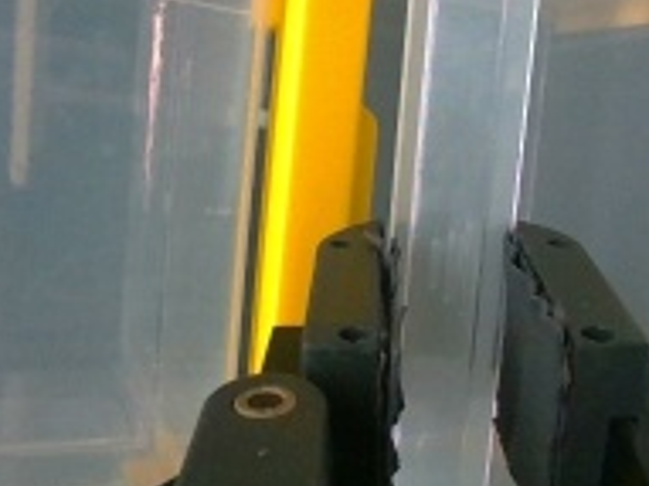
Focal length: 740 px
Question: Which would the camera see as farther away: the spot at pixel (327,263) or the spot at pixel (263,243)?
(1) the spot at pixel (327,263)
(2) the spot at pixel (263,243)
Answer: (2) the spot at pixel (263,243)

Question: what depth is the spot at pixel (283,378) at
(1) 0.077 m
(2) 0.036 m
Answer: (1) 0.077 m

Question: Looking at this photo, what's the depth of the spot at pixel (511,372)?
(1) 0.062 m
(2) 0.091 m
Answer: (2) 0.091 m

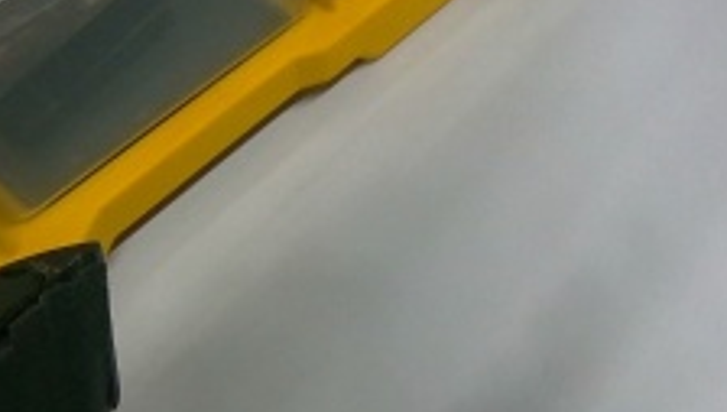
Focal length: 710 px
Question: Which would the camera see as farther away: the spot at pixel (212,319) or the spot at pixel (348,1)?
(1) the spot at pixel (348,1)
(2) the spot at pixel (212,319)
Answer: (1) the spot at pixel (348,1)

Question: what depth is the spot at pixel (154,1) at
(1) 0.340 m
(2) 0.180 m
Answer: (2) 0.180 m

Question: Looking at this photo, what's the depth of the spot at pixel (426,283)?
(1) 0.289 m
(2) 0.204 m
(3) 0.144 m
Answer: (2) 0.204 m

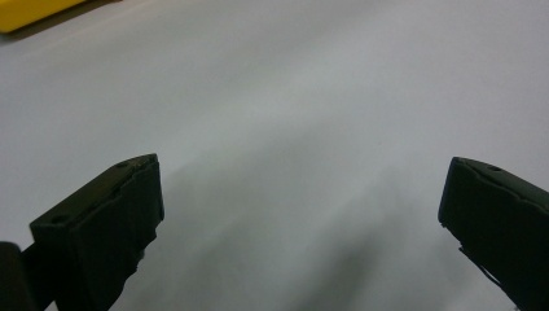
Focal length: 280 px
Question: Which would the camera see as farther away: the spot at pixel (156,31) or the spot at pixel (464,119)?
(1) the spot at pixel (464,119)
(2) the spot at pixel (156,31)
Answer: (2) the spot at pixel (156,31)

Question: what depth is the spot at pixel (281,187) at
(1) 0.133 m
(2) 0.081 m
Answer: (1) 0.133 m

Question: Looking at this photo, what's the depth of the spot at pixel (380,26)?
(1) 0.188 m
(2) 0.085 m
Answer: (1) 0.188 m

